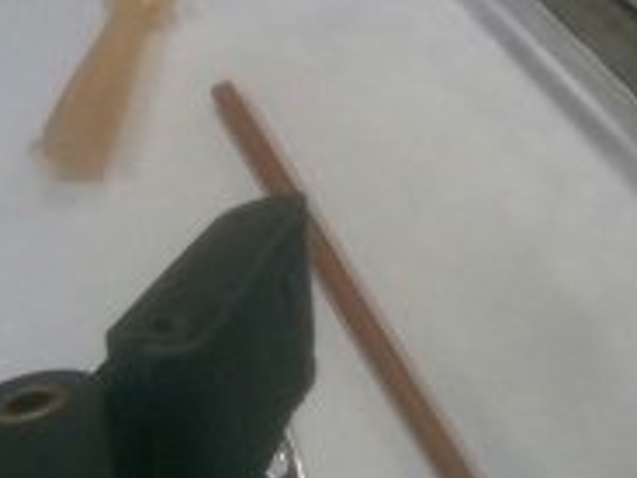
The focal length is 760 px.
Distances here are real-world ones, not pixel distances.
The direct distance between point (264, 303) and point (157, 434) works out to 1.8 centimetres.
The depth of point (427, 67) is 25.0 centimetres.
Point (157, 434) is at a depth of 7.2 centimetres.
